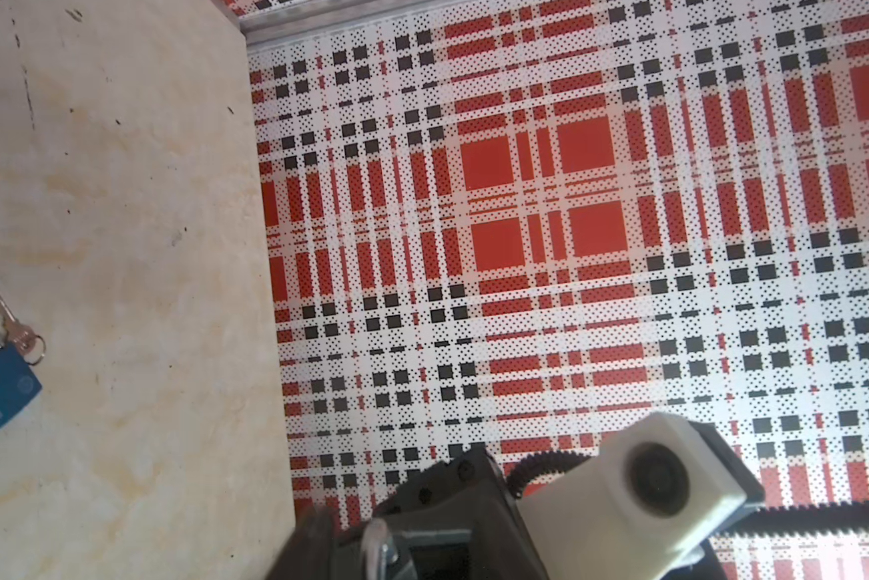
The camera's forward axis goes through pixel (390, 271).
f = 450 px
Q1. Please provide the x, y, z coordinates, in m, of the small key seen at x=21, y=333 in a frame centered at the closed fingertips of the gripper and aligned with the camera (x right, y down, z forward).
A1. (-0.246, -0.014, 0.197)

